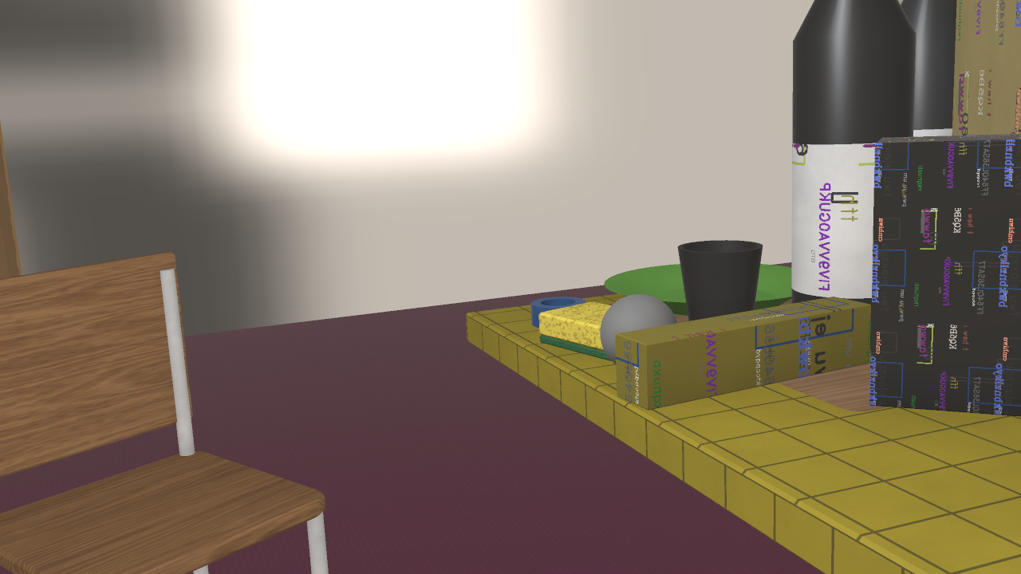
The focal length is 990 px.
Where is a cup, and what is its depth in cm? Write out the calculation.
Pixel: (719, 277)
Edge pixels: (683, 282), (758, 271)
Span in the image = sqrt((758 - 683)^2 + (282 - 271)^2) = 76 px
Actual span: about 5.9 cm
Distance from the camera = focal length * actual span / span in the image = 990 * 5.9 / 76 = 76.9 cm
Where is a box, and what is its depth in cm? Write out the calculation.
Pixel: (740, 351)
Edge pixels: (737, 313), (750, 387)
Span in the image = sqrt((750 - 737)^2 + (387 - 313)^2) = 75 px
Actual span: about 5.1 cm
Distance from the camera = focal length * actual span / span in the image = 990 * 5.1 / 75 = 67.3 cm
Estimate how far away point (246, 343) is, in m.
4.80
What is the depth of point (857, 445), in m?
0.55
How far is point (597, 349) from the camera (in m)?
0.76
